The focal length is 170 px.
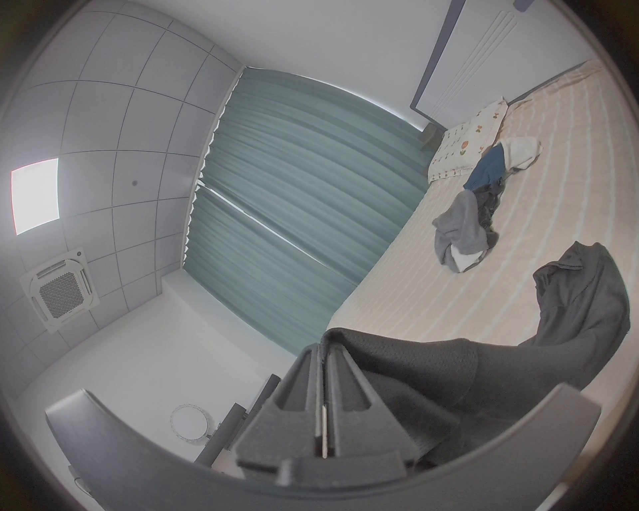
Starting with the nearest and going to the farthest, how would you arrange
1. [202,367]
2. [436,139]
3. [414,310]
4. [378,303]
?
[414,310] < [378,303] < [436,139] < [202,367]

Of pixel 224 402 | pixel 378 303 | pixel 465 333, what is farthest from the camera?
pixel 224 402

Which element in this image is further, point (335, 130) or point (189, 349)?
point (189, 349)

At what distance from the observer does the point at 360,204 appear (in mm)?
1620

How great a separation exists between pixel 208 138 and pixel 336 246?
2.189m

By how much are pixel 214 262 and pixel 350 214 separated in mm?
2106

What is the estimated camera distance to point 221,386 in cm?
185.6

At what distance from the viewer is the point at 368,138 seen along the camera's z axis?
1411 mm

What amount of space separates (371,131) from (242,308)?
2.869 meters

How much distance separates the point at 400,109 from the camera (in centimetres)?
111.8

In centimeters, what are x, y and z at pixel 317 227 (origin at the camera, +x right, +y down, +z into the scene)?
(-1.6, -30.0, 181.0)

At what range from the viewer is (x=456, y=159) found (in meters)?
0.665

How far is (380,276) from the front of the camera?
1.131m

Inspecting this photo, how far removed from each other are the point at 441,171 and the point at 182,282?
143.66 inches

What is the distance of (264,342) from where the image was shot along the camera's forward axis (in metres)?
2.477

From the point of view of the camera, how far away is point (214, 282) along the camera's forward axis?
251.9cm

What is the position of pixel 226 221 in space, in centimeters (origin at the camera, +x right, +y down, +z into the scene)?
(-121.8, -45.9, 209.3)

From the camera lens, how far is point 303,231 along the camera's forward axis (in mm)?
1862

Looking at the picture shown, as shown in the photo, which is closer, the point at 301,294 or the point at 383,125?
the point at 383,125

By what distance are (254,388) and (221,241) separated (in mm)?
2191

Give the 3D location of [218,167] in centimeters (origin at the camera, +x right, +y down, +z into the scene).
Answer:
(-129.5, -114.2, 189.0)

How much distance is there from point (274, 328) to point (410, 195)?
2486mm

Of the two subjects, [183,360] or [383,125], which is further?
[183,360]
